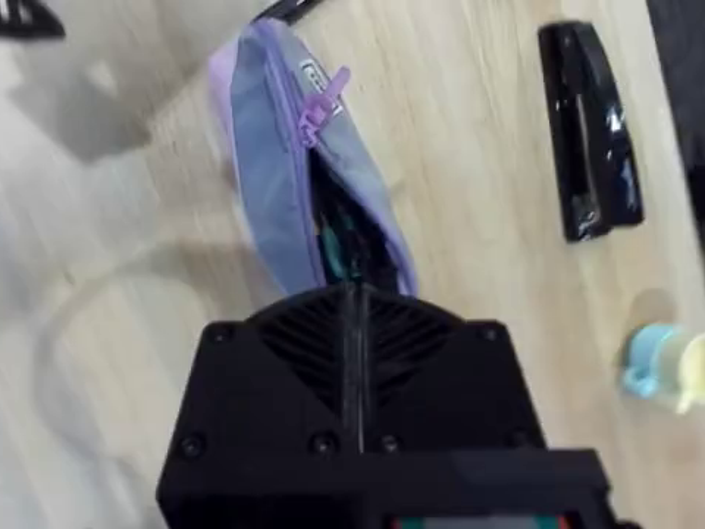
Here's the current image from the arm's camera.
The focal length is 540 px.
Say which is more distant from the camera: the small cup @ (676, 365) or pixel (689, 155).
pixel (689, 155)
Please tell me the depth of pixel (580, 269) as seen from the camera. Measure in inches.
19 in
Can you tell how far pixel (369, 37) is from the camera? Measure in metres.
0.42 m
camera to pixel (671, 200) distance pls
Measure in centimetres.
50 cm
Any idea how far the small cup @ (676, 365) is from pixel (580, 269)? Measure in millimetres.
107 mm
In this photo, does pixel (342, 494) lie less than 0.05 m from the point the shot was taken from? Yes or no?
no
